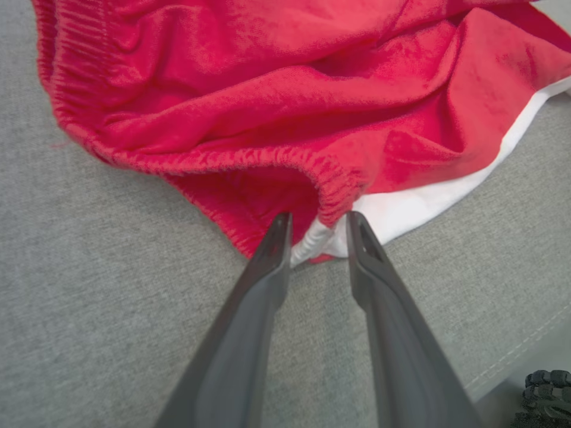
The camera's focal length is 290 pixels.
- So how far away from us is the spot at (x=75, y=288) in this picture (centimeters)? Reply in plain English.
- The depth of the spot at (x=75, y=288) is 11 cm.
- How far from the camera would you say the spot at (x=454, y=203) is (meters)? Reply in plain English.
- In this image, the depth of the spot at (x=454, y=203) is roughly 0.14 m.
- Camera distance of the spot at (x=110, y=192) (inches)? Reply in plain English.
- The distance from the camera to the spot at (x=110, y=192) is 5 in.
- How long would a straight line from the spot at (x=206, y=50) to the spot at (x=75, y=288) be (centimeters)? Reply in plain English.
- Between the spot at (x=206, y=50) and the spot at (x=75, y=288), the distance is 10 cm.
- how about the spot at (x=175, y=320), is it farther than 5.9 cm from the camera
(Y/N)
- Y
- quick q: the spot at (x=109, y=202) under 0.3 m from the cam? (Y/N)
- Y
